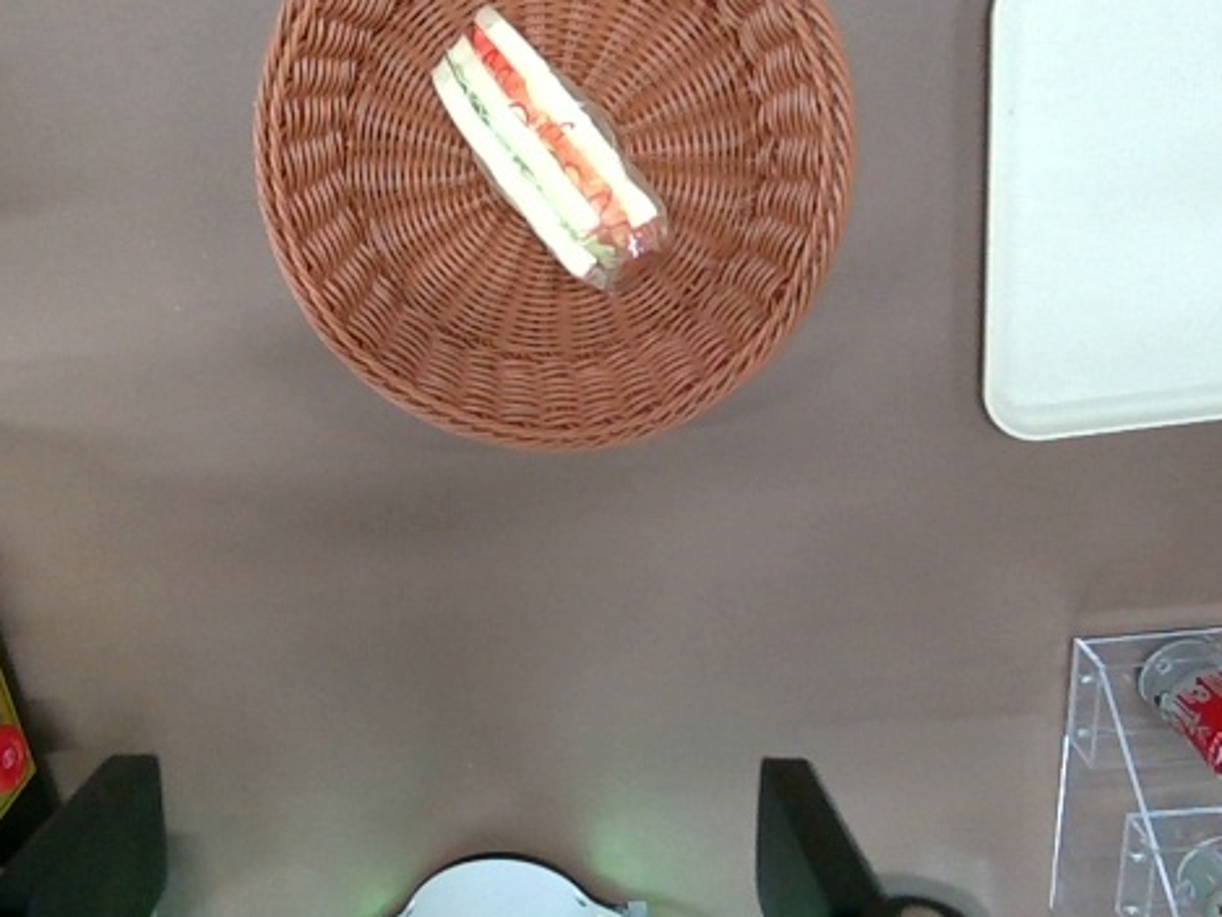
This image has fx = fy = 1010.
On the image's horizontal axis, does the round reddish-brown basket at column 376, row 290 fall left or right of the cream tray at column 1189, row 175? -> left
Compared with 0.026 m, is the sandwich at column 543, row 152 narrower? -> No
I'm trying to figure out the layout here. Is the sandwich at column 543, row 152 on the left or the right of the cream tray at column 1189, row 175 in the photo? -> left
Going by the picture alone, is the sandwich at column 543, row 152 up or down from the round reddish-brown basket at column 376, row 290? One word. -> up
